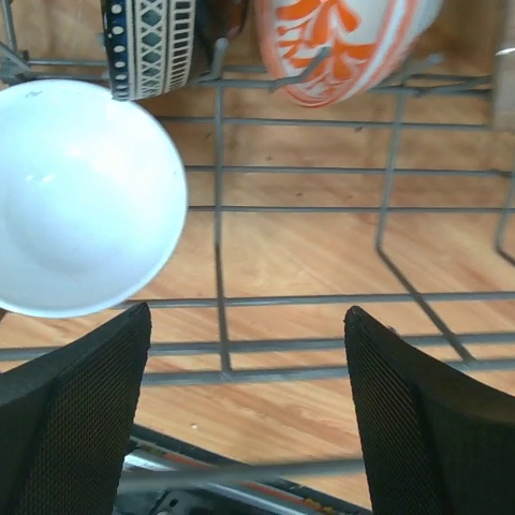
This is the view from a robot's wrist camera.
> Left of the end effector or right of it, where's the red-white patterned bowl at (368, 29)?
Right
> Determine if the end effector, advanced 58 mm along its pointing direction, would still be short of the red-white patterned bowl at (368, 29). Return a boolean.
True
